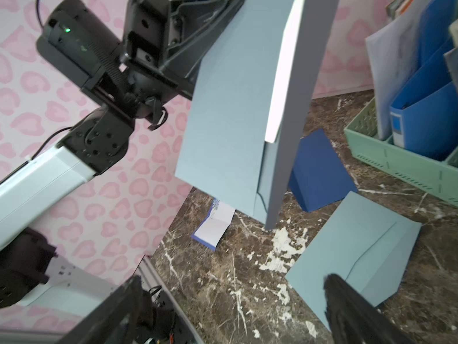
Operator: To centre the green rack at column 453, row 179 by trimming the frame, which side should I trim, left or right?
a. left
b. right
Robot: a
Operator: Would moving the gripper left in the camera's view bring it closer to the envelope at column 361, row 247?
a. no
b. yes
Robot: a
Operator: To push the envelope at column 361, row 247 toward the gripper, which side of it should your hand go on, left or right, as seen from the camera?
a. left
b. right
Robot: b
